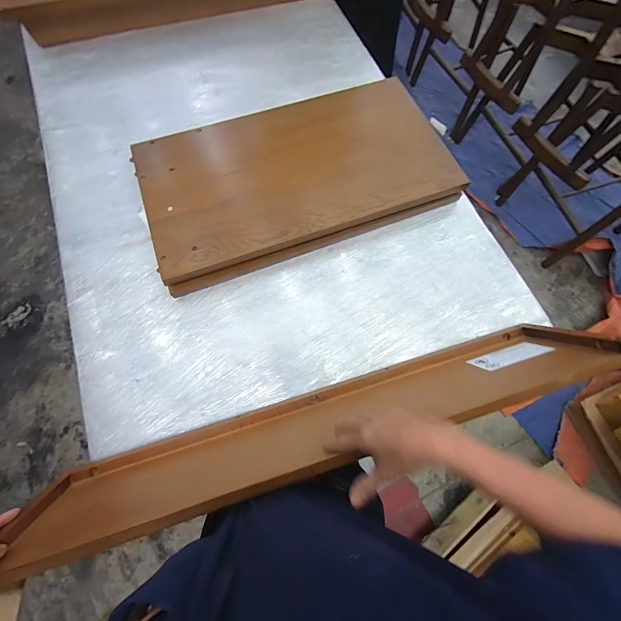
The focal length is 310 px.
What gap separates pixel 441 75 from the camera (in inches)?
74.14

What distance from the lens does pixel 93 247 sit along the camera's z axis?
0.752 metres

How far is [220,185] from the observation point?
73.8cm

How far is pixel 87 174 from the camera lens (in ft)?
2.736

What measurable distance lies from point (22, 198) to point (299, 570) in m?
2.612

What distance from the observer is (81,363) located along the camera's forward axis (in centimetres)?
66.4

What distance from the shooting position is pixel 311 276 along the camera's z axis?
714 millimetres

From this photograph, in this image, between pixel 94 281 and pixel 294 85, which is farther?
pixel 294 85

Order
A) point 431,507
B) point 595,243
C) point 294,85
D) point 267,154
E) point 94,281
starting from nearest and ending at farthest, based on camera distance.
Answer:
point 94,281 → point 267,154 → point 294,85 → point 431,507 → point 595,243

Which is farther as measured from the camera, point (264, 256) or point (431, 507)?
point (431, 507)

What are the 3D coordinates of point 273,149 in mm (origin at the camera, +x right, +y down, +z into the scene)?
(-98, -424, 810)

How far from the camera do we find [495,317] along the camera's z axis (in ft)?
2.260

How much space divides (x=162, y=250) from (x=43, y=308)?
146.5 centimetres

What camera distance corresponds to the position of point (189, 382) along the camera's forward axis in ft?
2.099

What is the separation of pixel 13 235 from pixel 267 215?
2.009 m

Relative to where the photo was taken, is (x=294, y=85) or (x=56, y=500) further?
(x=294, y=85)

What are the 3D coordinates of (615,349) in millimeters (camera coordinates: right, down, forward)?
(470, 60, 474)

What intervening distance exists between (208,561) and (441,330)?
22.81 inches

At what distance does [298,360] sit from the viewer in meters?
0.650

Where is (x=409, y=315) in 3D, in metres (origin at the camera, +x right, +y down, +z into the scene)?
(0.220, 0.012, 0.685)

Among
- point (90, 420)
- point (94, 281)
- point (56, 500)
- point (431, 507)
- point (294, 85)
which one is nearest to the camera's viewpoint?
point (56, 500)

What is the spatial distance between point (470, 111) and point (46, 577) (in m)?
2.942

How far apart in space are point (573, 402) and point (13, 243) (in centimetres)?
307.4
